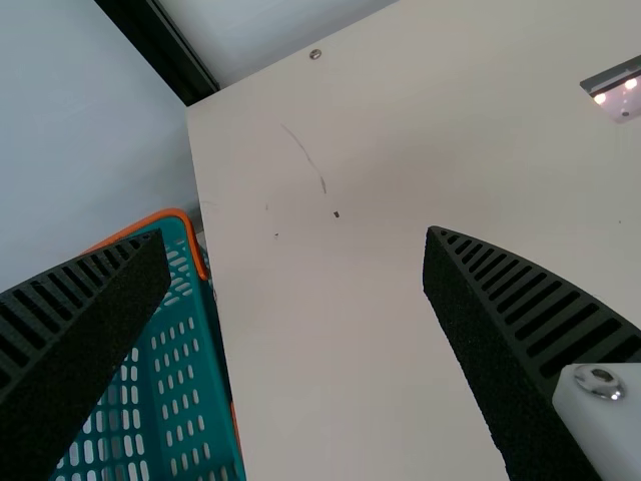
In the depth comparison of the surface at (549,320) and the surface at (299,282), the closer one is the surface at (549,320).
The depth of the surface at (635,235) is 26.7 cm.
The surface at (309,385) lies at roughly 29.5 cm from the camera.
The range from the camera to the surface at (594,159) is 29.7 cm.
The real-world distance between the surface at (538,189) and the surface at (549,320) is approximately 26.0 cm.
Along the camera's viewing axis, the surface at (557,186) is 29.7 cm out.
